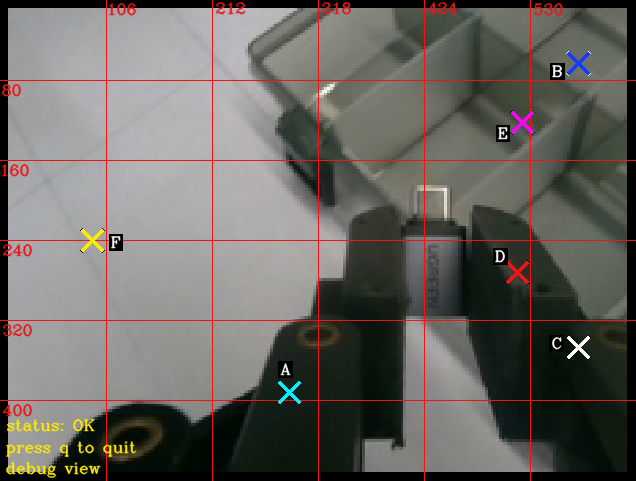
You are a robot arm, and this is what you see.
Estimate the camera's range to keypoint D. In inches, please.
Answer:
2.9 in.
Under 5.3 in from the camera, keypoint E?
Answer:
No.
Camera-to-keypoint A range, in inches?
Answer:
2.4 in.
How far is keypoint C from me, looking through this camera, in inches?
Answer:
2.6 in.
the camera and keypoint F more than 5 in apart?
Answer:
Yes.
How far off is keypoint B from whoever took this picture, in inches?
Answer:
7.8 in.
